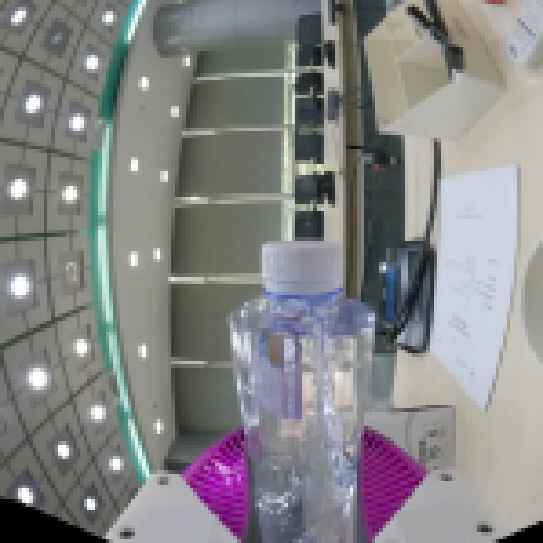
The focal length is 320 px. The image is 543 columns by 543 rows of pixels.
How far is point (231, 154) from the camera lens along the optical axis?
5.353 meters

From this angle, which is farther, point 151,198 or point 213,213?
point 213,213

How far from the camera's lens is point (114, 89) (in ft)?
9.752

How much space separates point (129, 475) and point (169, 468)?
3.743 ft

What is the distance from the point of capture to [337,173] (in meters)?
1.716

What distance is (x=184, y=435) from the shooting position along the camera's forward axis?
193.52 inches

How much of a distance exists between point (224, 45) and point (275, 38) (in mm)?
765

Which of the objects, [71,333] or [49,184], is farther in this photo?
[71,333]

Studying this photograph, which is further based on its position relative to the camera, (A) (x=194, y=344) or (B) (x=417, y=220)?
(A) (x=194, y=344)

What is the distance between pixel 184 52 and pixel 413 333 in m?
5.150

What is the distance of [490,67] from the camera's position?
0.787ft

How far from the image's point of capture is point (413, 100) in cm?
34.1

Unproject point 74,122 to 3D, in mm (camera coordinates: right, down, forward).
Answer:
(-1918, -1477, 2330)

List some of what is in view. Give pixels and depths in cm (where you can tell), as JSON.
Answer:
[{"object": "bottle", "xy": [304, 391]}, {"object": "table", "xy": [533, 173], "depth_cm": 22.3}]

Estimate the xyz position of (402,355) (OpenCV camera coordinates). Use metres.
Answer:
(0.282, 0.178, 0.629)

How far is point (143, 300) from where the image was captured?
13.655ft

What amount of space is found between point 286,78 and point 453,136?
6.156 meters

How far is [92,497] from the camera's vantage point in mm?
2201
